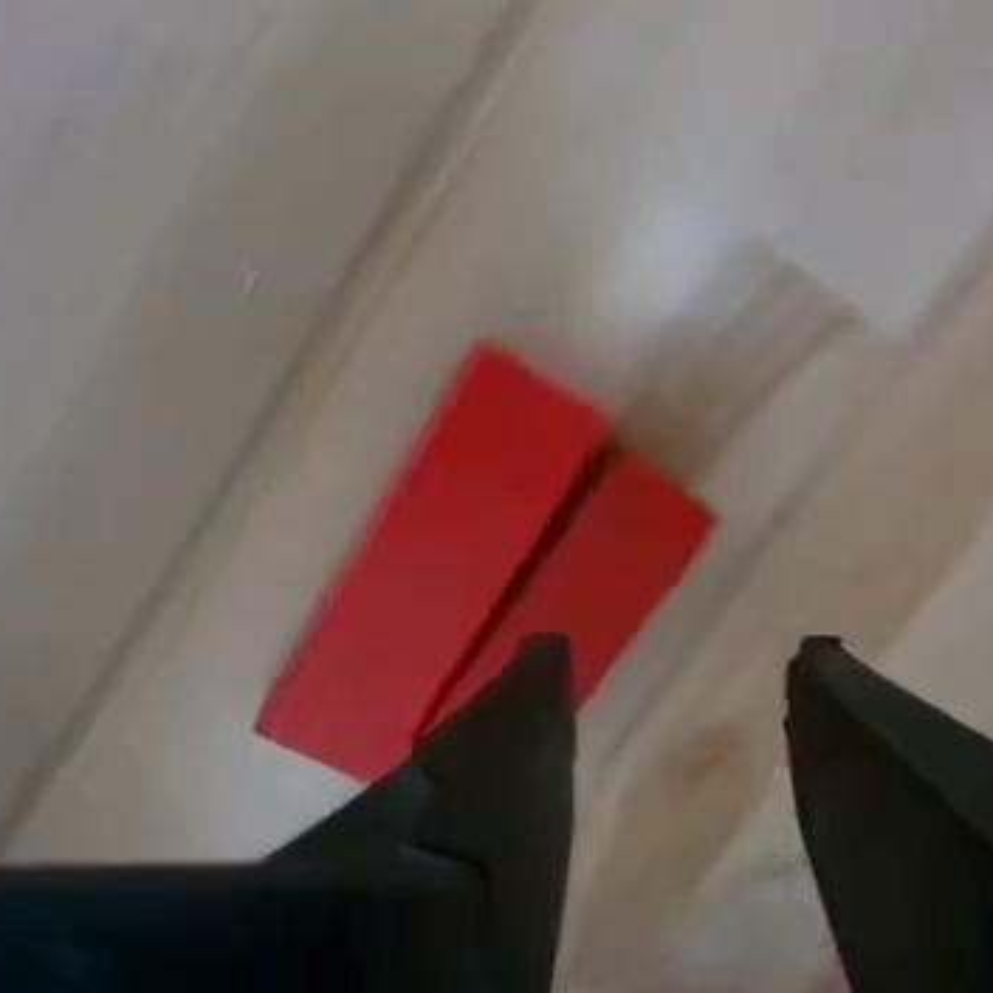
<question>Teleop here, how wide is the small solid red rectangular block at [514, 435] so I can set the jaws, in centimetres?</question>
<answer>Something like 2.9cm.</answer>
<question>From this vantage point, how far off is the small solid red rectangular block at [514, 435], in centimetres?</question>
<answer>Looks like 17.5cm.</answer>
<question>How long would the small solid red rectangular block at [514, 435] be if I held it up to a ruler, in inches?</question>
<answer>Best guess, 3.5in.</answer>
